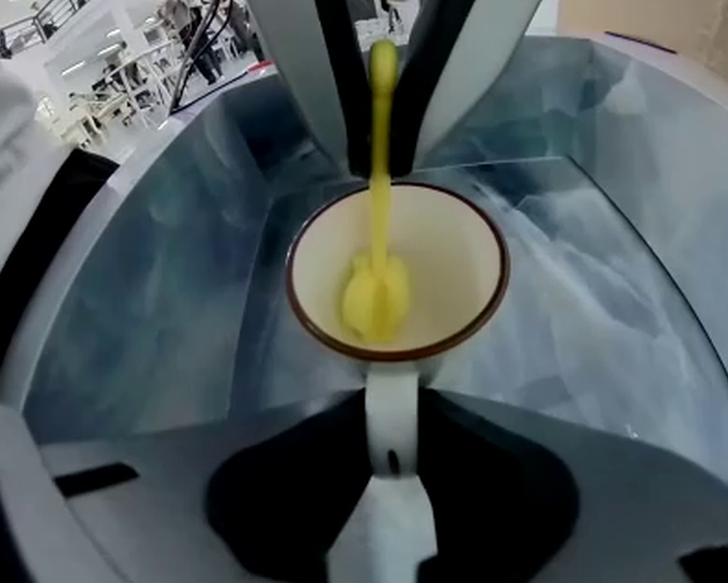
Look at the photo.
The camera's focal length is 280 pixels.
Prompt: Does this frame include the cup handle?
Response: Yes

Prompt: What's the distance to the spot at column 540, row 43 from the camera position?
Response: 15.6cm

